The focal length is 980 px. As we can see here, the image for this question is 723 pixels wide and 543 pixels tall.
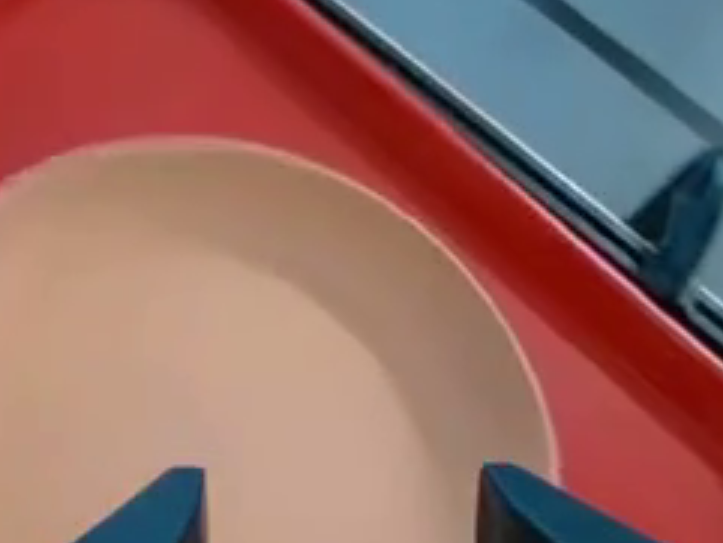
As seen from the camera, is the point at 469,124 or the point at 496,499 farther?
the point at 469,124

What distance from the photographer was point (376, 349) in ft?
1.34

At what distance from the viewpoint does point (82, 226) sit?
0.38 m

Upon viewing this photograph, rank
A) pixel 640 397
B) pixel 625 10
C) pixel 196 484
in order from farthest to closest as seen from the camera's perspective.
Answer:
pixel 625 10, pixel 640 397, pixel 196 484

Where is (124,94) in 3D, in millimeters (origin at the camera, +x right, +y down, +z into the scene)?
(-109, -80, 441)

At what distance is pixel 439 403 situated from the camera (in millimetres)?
401

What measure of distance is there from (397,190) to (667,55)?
173.6 centimetres

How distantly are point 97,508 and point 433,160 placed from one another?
8.79 inches

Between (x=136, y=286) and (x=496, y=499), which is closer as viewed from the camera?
(x=496, y=499)

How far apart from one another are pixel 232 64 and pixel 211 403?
17.8cm

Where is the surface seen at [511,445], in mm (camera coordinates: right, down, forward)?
(58, 69, 389)

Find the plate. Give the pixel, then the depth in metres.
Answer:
(181, 424), 0.367 metres

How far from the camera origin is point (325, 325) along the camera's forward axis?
0.41 meters

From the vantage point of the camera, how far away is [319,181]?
1.339ft

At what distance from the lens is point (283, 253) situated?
1.356 ft

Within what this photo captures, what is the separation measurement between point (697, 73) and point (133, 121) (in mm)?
1820

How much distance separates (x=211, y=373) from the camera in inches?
15.03

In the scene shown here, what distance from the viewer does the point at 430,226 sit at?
18.16 inches
